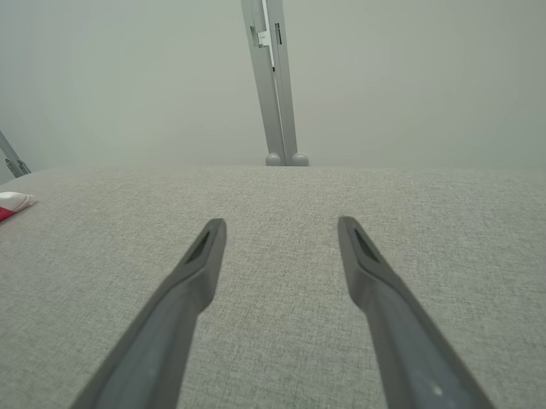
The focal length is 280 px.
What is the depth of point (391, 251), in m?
0.202
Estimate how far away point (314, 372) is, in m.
0.144
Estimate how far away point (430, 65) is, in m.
0.480
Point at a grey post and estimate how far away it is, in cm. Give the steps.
Pixel: (274, 85)
Opposite edges: (256, 86), (290, 80)
Size in pixels = sqrt((290 - 256)^2 + (86 - 80)^2) = 35 px
Physical size: about 7.4 cm
Distance = focal length * physical size / size in pixels = 280 * 7.4 / 35 = 59.2 cm
